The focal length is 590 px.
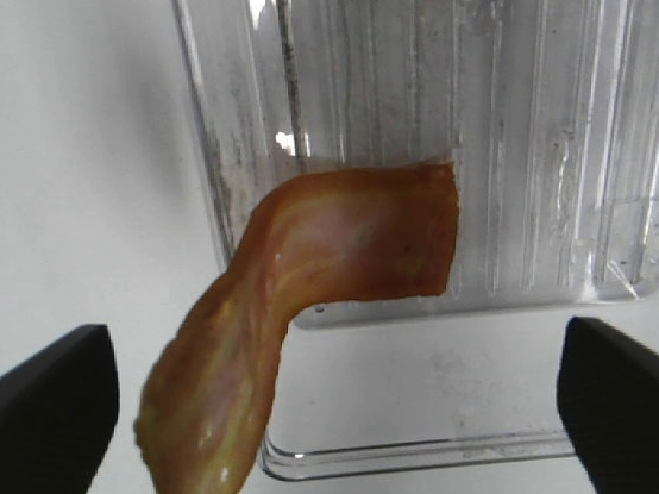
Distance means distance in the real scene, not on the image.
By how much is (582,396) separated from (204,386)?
7.1 cm

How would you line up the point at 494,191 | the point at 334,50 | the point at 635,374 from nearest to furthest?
1. the point at 635,374
2. the point at 334,50
3. the point at 494,191

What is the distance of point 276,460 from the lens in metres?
0.223

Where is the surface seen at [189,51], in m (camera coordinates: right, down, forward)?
(-0.036, -0.050, 0.149)

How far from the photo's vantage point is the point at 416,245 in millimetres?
171

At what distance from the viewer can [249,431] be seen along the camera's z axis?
0.127m

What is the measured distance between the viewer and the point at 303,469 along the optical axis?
0.226 metres

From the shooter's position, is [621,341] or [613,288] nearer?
[621,341]

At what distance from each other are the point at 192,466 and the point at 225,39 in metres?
0.100

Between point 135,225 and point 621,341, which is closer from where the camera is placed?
point 621,341

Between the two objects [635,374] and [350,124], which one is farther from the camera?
[350,124]

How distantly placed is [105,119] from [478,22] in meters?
0.102

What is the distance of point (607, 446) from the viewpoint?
10.6 cm

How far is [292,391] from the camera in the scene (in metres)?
0.207

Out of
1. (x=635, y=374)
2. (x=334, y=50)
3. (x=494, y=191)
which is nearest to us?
(x=635, y=374)

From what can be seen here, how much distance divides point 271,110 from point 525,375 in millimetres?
126

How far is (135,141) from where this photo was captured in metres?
0.161

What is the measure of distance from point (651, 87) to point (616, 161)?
22 millimetres

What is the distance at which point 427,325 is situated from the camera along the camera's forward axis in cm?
19.5

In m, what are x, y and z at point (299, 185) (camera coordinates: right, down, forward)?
(-0.008, -0.017, 0.161)

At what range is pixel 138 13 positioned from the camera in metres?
0.144

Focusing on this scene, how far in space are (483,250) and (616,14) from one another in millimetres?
74

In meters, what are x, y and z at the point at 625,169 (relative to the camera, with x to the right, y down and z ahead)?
(0.085, -0.022, 0.168)
